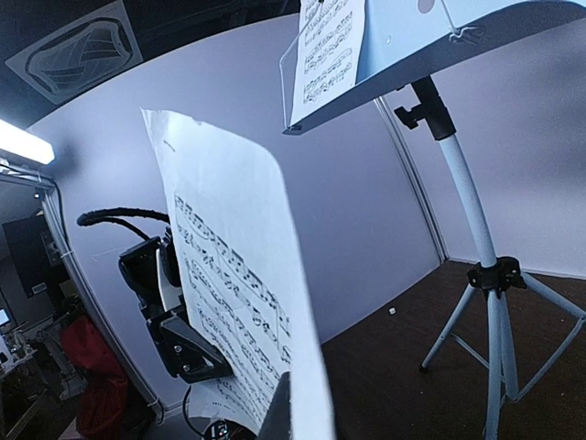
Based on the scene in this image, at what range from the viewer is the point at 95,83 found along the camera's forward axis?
209.7 centimetres

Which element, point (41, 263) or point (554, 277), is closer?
point (554, 277)

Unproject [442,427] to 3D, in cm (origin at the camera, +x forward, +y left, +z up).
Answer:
(37.2, -22.6, -32.6)

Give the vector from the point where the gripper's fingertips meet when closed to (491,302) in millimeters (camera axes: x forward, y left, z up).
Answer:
(178, -198, -33)

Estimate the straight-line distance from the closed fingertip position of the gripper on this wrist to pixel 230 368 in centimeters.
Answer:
13.4

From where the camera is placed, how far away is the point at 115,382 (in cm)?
60.8

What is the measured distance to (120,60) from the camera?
2.02m

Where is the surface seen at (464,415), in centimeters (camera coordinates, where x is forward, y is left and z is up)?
(37.1, -26.2, -31.0)

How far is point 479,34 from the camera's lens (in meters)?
0.12

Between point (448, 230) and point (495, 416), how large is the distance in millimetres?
758

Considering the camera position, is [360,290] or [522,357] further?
[360,290]

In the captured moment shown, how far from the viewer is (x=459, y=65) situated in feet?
1.97

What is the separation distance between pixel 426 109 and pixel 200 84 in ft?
2.27

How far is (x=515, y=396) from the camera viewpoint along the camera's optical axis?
306mm

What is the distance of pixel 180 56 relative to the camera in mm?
762

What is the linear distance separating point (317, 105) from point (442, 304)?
23.77 inches

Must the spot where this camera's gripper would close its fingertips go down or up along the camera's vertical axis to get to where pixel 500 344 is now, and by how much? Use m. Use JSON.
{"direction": "down", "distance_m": 0.074}

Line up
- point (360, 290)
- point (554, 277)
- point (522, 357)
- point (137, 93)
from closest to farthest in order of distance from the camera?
point (522, 357), point (554, 277), point (137, 93), point (360, 290)

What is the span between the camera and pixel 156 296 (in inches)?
12.42

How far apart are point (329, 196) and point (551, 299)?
0.66m

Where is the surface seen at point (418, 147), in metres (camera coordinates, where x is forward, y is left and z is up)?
(0.878, -0.367, 0.214)

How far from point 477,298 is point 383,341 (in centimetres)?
25.3

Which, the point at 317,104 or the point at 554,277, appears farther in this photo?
the point at 554,277

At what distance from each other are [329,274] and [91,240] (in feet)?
2.18

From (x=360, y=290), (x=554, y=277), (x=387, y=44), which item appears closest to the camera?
(x=387, y=44)

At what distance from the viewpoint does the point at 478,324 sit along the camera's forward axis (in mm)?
561

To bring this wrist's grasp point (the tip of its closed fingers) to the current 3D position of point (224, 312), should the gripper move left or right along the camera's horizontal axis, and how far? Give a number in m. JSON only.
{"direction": "left", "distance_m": 0.043}
